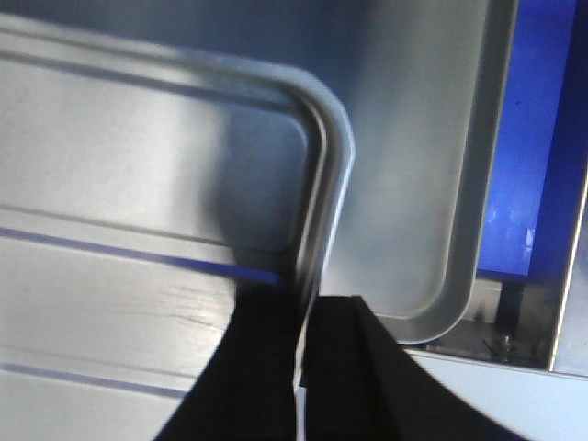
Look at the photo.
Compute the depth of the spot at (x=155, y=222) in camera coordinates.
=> Somewhere near 13.2 centimeters.
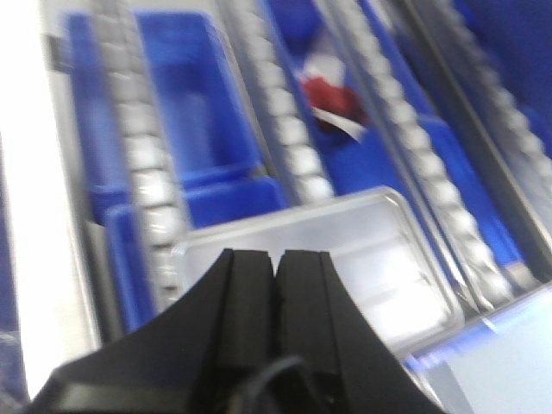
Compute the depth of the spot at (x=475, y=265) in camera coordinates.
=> Somewhere near 40.5 centimeters.
